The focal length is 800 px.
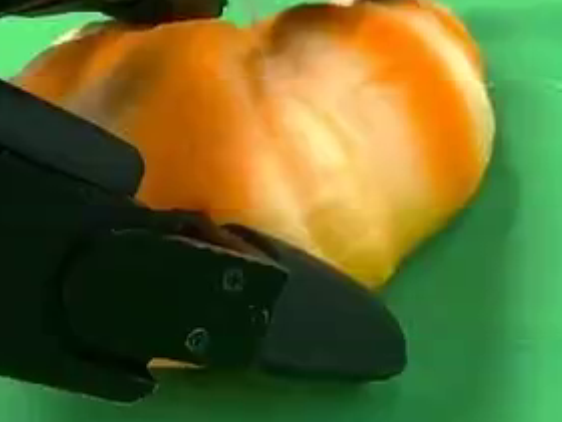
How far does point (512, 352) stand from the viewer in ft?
0.42

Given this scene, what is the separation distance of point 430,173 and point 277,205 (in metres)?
0.03

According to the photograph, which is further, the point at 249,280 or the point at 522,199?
the point at 522,199

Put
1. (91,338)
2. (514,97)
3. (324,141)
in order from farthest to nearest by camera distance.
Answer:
(514,97), (324,141), (91,338)

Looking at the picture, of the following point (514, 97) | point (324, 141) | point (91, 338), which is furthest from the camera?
point (514, 97)

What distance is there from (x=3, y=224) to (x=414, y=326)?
7.7 centimetres

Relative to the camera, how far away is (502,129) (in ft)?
0.55

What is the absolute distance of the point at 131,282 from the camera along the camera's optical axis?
0.10 metres

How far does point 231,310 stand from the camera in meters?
0.10

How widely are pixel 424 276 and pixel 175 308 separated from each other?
0.06 m

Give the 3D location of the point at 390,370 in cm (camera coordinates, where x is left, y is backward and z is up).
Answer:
(-1.7, -12.5, -2.5)

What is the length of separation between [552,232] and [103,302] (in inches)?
3.38

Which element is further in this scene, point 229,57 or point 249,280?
point 229,57

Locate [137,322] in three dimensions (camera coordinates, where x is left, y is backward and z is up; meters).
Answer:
(0.017, -0.097, -0.013)

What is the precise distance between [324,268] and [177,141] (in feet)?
0.11

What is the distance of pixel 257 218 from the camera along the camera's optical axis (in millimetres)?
125

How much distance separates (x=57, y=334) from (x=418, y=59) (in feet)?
0.26

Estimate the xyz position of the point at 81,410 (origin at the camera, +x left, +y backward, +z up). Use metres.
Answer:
(0.038, -0.153, -0.038)

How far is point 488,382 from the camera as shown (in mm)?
127

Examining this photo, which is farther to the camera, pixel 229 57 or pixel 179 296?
pixel 229 57

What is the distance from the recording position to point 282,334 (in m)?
0.11

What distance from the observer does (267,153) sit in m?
0.13

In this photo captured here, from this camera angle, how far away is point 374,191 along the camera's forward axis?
0.13 m
